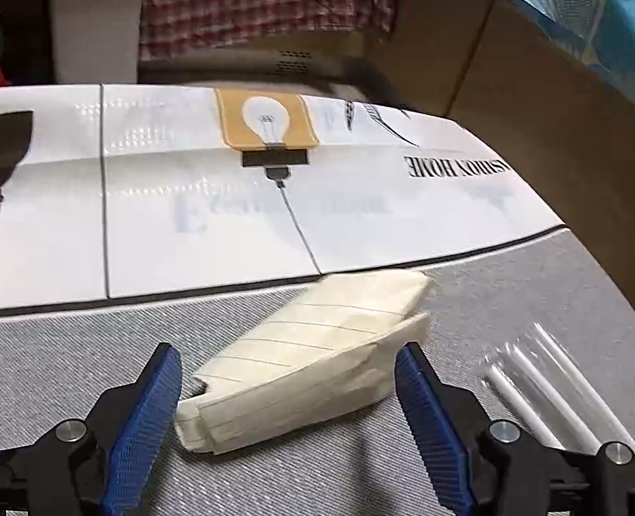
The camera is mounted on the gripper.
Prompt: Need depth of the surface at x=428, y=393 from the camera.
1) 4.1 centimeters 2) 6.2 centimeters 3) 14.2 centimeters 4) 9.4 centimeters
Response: 4) 9.4 centimeters

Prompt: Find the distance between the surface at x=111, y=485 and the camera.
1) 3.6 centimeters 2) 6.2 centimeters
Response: 2) 6.2 centimeters

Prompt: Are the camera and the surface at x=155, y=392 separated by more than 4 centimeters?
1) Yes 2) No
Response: 1) Yes

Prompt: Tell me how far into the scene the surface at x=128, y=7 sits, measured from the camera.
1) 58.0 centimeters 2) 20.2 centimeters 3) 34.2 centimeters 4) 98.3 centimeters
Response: 1) 58.0 centimeters

